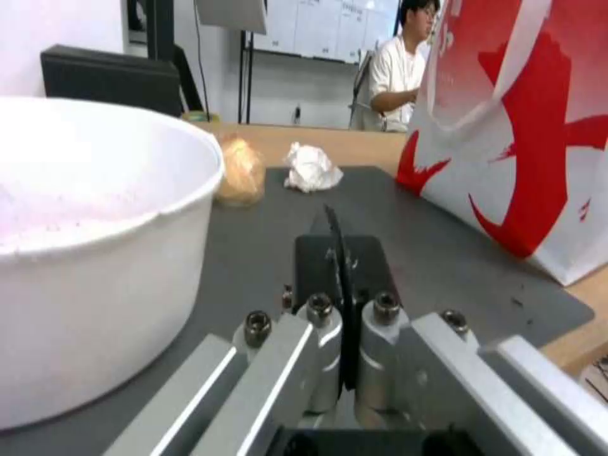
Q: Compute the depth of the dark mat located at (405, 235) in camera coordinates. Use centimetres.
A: 41.0 cm
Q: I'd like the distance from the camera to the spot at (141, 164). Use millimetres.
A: 289 mm
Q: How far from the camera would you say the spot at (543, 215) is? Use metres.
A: 0.371 m
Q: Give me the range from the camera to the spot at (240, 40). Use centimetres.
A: 250.4 cm
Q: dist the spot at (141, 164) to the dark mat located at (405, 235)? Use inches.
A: 12.5 in
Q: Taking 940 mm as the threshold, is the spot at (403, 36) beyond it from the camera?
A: yes
